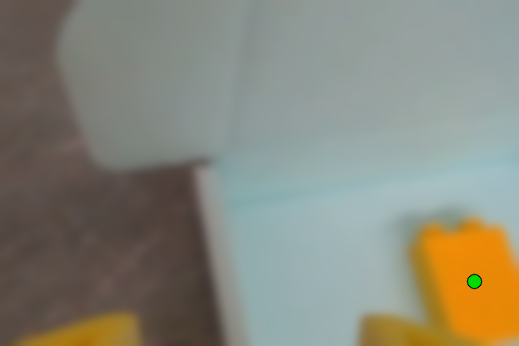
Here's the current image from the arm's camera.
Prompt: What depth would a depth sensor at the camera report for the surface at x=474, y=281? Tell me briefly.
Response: Estimated at 19.0cm.

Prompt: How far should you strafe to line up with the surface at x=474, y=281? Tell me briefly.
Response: It's 8.0cm to the right.

